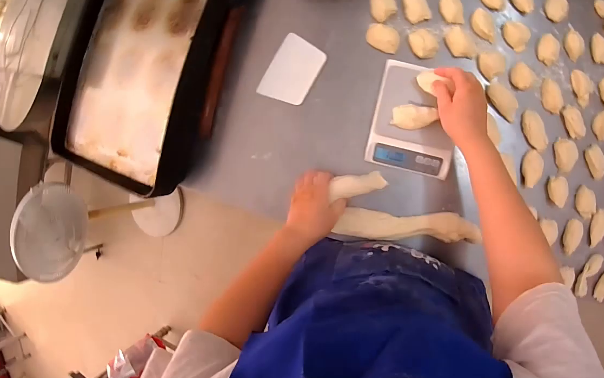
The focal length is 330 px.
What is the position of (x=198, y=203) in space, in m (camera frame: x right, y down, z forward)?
(-0.479, 0.069, 1.479)

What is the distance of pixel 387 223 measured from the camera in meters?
0.570

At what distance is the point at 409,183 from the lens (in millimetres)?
570

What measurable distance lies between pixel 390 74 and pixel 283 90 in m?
0.199

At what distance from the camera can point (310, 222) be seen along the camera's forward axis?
51.0 centimetres

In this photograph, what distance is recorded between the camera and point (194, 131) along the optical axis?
0.627 meters

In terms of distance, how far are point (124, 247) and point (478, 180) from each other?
175.1 cm

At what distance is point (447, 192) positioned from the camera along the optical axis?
56.3cm

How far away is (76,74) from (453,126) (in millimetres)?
858

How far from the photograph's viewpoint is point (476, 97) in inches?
16.62

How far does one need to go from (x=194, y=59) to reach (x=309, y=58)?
21.5 centimetres

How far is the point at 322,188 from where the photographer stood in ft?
1.812

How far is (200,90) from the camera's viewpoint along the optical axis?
23.86 inches

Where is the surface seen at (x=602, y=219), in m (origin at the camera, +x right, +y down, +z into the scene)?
(0.595, 0.069, 0.459)

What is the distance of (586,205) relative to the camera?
469mm

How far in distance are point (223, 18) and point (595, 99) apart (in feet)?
2.520

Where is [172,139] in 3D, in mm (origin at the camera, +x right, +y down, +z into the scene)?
(-242, -87, 573)

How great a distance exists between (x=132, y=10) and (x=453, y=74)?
689 millimetres
